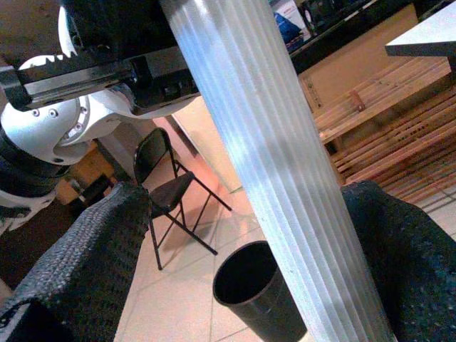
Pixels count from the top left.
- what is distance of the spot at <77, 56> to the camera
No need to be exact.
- Around 4 in.
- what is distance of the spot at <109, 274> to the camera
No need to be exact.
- Around 3 in.
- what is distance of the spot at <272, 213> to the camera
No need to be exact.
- Around 3 in.
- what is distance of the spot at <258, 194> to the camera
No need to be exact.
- Around 3 in.
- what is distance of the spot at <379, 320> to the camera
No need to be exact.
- Around 3 in.
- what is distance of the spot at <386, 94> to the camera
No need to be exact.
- Around 34 in.
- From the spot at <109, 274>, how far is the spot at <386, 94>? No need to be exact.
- Just about 39 in.
